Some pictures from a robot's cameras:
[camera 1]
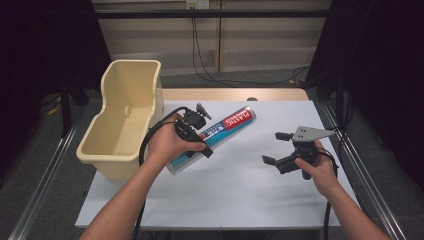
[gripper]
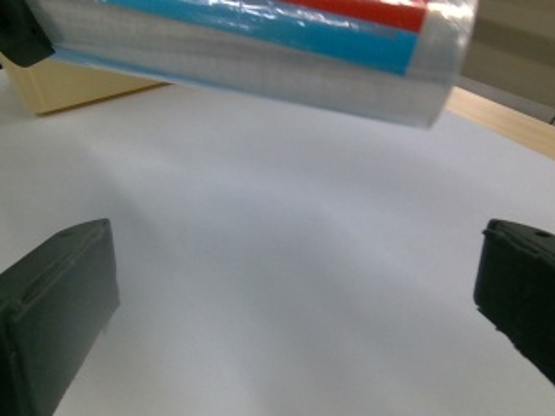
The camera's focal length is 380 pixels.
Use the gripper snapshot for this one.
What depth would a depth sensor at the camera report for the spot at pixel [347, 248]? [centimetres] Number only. 25.3
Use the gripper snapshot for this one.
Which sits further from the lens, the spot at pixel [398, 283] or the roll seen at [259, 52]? spot at pixel [398, 283]
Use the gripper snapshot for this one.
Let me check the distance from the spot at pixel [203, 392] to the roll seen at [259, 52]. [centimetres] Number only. 15.9
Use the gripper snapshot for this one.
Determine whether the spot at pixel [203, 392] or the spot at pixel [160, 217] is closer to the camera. spot at pixel [203, 392]
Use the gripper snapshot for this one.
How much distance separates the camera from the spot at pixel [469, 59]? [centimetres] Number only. 135.2
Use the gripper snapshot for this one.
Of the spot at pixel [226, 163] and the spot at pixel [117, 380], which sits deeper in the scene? spot at pixel [226, 163]
